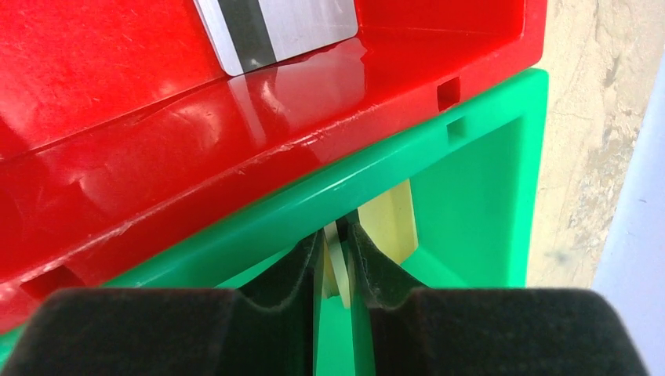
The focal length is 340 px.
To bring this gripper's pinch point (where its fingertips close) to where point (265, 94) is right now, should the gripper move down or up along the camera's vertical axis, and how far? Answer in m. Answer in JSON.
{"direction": "up", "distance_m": 0.043}

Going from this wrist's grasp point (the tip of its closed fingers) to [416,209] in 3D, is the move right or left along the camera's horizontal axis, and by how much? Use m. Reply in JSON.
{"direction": "right", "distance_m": 0.042}

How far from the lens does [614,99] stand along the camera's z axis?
26.7 cm

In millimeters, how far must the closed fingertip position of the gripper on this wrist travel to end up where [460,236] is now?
57

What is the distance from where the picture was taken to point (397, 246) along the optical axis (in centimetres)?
18.8

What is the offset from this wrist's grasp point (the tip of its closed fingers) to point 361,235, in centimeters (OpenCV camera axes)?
(1.0, 0.0, -2.6)

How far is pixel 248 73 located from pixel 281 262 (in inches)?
2.67

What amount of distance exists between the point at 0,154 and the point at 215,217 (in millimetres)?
92

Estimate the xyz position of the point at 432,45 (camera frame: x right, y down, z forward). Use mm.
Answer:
(27, -42, 97)

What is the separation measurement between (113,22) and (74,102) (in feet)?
0.094

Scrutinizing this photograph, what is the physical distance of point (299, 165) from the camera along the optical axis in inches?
2.80

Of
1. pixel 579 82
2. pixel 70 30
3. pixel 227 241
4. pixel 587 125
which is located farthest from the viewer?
pixel 587 125

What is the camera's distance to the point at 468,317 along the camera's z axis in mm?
32

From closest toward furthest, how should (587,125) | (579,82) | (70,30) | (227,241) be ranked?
(227,241) < (70,30) < (579,82) < (587,125)

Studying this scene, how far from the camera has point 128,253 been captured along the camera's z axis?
61 mm

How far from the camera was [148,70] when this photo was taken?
114 millimetres

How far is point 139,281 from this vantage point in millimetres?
62

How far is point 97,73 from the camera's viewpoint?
108mm

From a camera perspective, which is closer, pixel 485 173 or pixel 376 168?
pixel 376 168

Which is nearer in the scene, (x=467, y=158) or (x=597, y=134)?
(x=467, y=158)

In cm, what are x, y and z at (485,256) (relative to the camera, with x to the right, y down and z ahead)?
(6.2, 2.7, 14.4)

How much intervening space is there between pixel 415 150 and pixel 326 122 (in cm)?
2.3

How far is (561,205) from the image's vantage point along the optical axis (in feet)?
0.978

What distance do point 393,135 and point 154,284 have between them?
5.9 cm

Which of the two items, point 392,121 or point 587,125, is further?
point 587,125

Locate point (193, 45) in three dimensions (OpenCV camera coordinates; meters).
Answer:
(-0.050, -0.052, 0.117)
